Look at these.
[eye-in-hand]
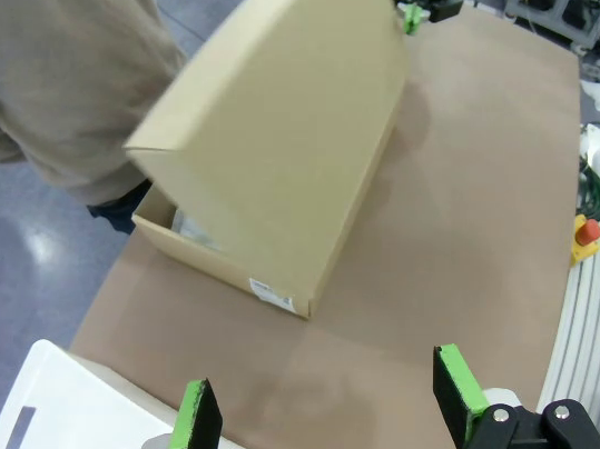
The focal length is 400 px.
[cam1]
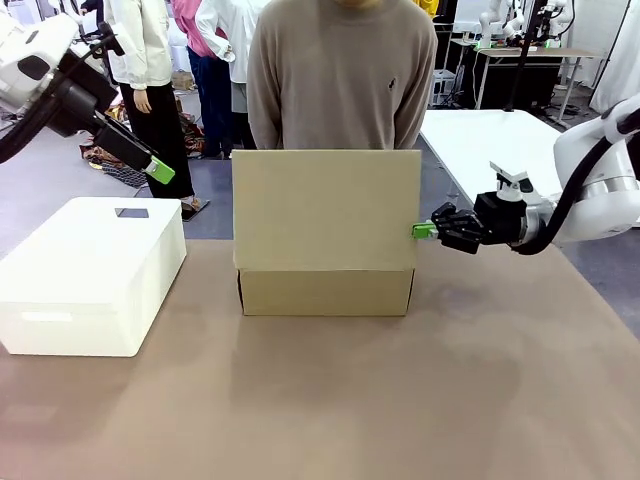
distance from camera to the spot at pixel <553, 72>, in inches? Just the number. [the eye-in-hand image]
26.2

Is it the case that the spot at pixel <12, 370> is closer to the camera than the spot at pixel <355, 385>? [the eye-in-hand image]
No

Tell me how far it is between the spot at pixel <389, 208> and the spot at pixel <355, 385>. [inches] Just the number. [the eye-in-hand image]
9.4

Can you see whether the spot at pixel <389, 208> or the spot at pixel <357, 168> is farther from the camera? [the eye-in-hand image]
spot at pixel <389, 208>

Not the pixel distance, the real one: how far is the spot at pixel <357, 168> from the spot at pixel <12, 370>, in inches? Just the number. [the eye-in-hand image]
67.6

